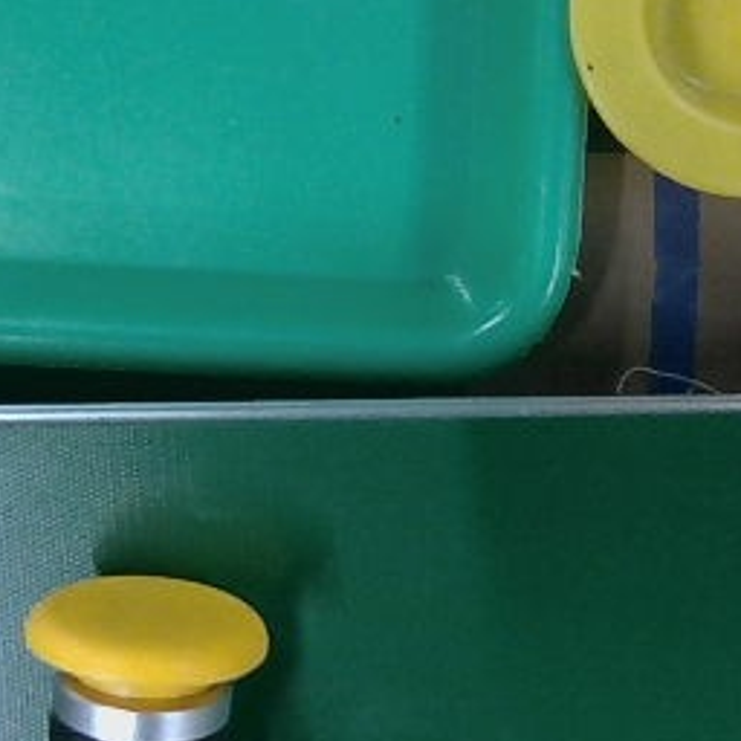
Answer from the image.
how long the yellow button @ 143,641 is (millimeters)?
38mm

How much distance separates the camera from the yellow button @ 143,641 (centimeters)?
21.2cm

